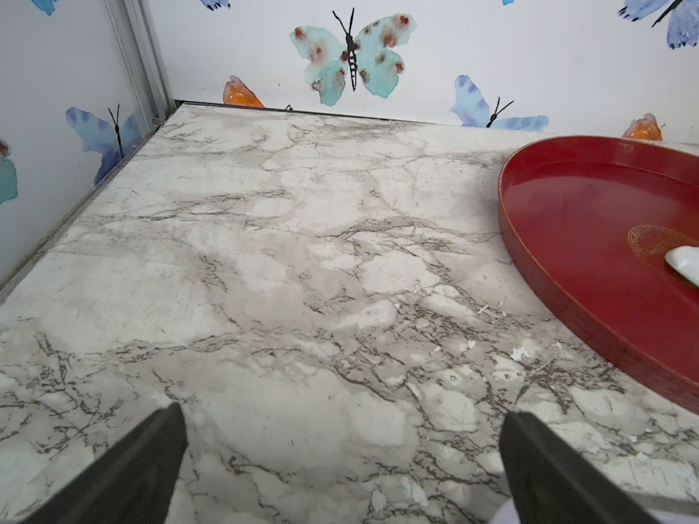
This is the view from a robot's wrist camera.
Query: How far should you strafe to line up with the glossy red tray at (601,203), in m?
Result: 0.255 m right
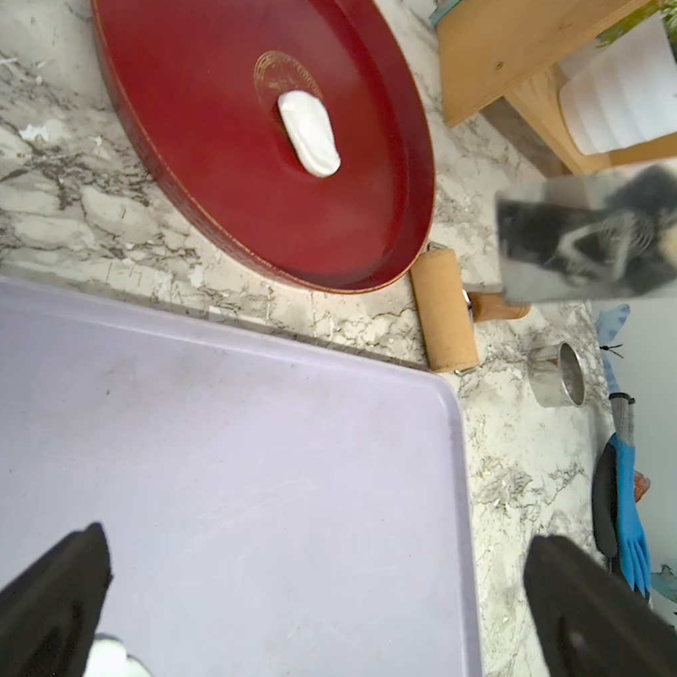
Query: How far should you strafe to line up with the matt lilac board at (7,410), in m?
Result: 0.127 m left
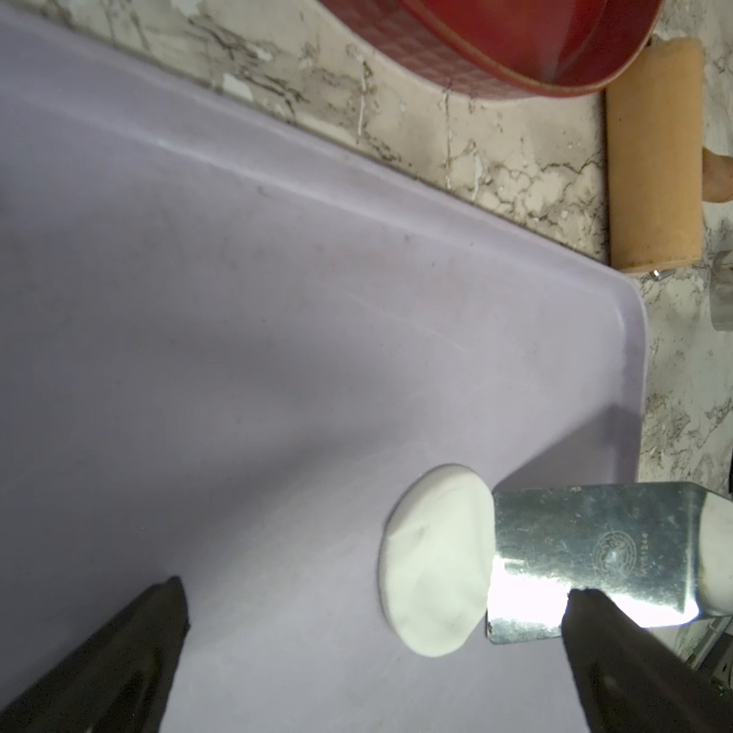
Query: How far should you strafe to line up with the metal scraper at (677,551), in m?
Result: 0.118 m right
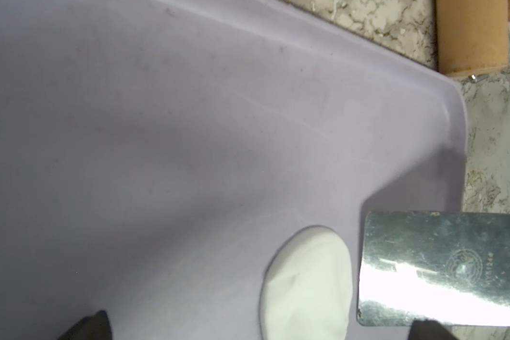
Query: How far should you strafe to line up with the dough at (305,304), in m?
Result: 0.023 m right
